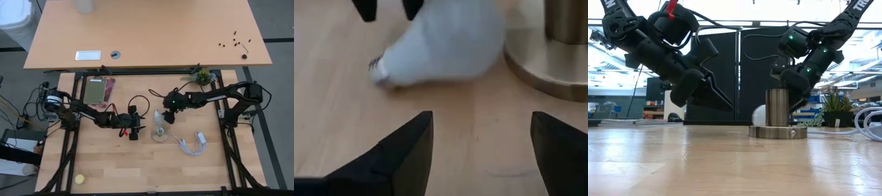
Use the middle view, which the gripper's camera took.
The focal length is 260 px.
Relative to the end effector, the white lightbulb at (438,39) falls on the left.
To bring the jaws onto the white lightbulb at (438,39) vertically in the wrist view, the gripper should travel 2.3 cm up.
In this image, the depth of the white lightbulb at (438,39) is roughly 16.0 cm.
